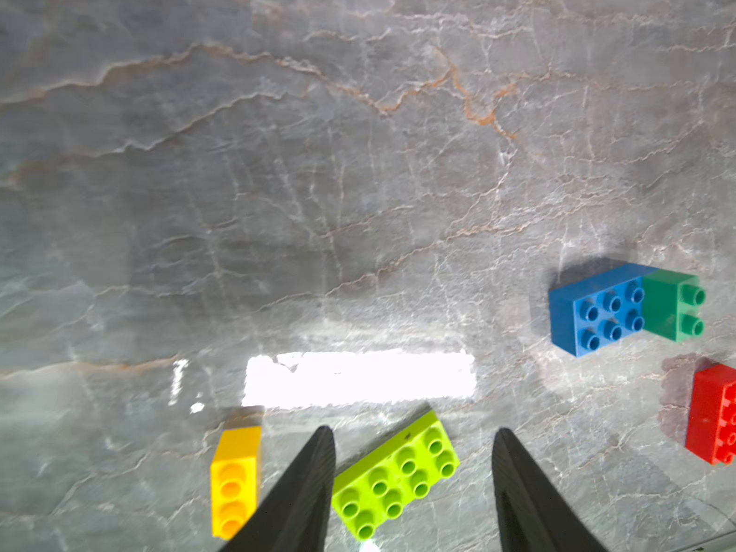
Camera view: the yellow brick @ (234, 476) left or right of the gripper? Left
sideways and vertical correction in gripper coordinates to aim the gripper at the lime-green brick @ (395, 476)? 7mm left, 70mm down
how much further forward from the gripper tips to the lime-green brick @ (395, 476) Approx. 34mm
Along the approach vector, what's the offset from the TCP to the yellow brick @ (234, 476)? Approx. 10mm
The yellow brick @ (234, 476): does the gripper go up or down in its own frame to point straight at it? Down
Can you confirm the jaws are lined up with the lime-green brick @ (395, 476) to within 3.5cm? No
